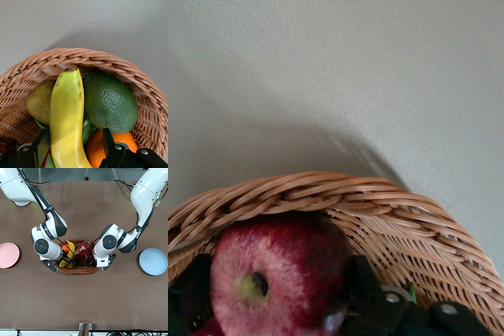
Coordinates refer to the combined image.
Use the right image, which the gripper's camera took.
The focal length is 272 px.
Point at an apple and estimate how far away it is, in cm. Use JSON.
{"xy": [276, 273], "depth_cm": 11.9}
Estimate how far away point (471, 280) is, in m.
0.15
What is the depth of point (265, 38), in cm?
16.1
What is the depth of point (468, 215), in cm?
21.2
